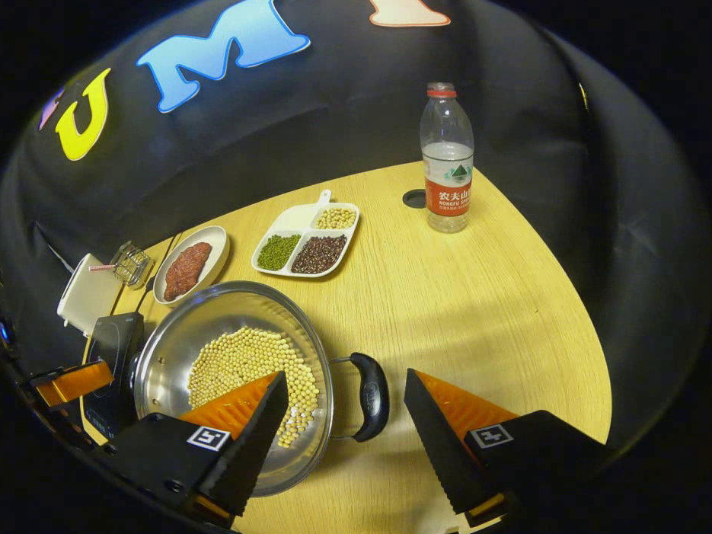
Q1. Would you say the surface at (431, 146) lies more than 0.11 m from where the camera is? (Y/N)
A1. Y

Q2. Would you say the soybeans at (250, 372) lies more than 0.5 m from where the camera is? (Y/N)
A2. N

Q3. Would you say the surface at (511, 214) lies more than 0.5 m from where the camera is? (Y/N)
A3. N

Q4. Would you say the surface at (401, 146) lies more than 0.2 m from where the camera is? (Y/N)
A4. Y

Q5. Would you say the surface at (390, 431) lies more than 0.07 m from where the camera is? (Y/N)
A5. Y

